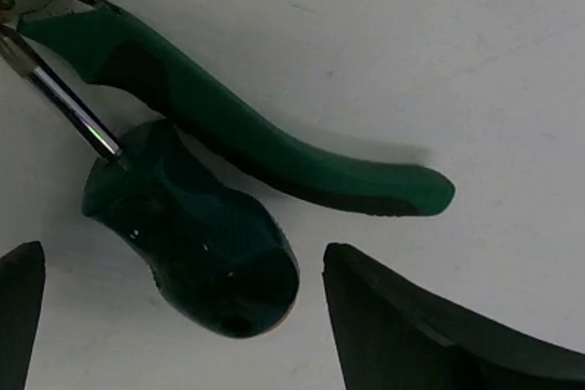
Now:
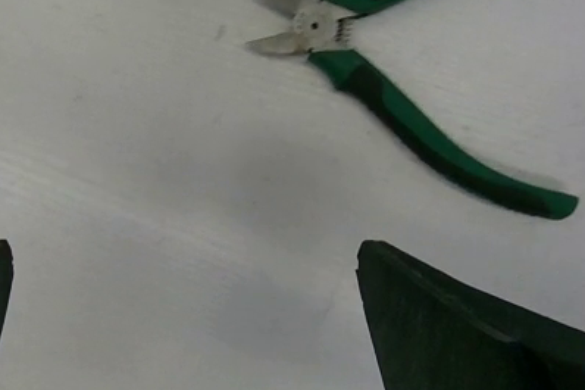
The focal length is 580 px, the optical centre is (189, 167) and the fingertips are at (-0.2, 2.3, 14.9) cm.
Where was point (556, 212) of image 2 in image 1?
[428, 208]
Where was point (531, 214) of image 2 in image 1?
[397, 215]
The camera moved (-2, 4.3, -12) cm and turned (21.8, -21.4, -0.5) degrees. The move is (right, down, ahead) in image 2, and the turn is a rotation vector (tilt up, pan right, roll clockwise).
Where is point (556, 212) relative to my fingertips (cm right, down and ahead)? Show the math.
Same point in image 1: (428, 208)
Lens distortion: small
With the camera's turn undone = (428, 208) rotated by (-21.8, 21.4, 0.5) degrees = (807, 508)
Shift in y = 508 - 212 = 296 px
Pixels from centre = 508 - 167 = 341 px
Depth = (focal length × move down - pixels from centre × move ahead) / shift = (580 × 4.3 - 341 × (-12)) / 296 = (2494 - (-4092)) / 296 = 6586 / 296 = 22.2 cm
Right of the camera ≈ 14.2 cm
Down from the camera ≈ 1.8 cm
Offset = (right, down, depth) - fingertips = (14.2, 1.8, 22.2) - (-0.2, 2.3, 14.9) = (14.4, -0.5, 7.3) cm
Is that point where the fingertips would close? no
